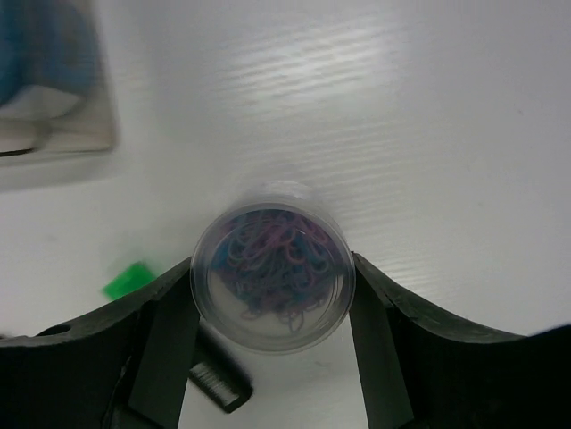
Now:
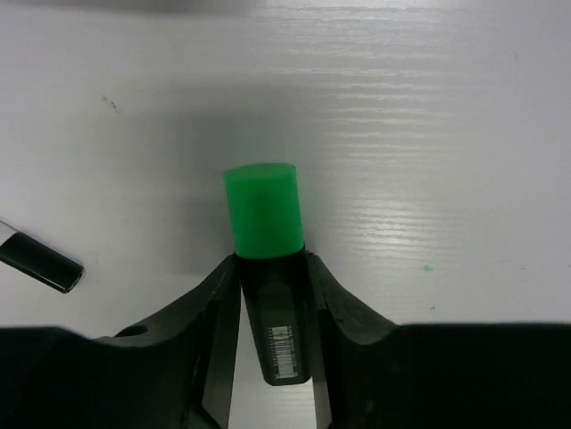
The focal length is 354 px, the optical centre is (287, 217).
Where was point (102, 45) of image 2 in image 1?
[28, 210]
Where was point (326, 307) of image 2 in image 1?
on the gripper
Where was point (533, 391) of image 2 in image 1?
on the gripper
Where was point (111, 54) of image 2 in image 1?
[34, 215]
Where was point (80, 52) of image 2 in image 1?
[16, 217]
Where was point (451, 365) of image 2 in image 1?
on the gripper
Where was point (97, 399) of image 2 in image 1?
on the gripper
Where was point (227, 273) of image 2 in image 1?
on the gripper
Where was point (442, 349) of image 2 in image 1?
on the gripper
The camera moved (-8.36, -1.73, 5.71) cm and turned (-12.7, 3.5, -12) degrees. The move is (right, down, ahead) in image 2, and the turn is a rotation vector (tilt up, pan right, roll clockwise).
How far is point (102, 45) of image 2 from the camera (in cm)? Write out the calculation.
Match in image 1: (28, 210)
Lens distortion: small
Without the rotation = (28, 210) rotated by (12.7, -3.5, 12) degrees = (-4, 65)
Disparity in x = -4 - 102 = -106 px
Pixels from centre = -4 - 287 = -291 px
Depth = (focal length · move right - pixels from centre · move ahead) / disparity = (354 · (-8.36) - (-291) · 5.71) / (-106) = (-2959.44 - (-1661.61)) / (-106) = -1297.83 / (-106) = 12.2 cm
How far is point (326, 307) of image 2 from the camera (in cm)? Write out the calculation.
Match in image 1: it moves with the camera, so can't triangulate
Depth by eye ≈ 8.8 cm
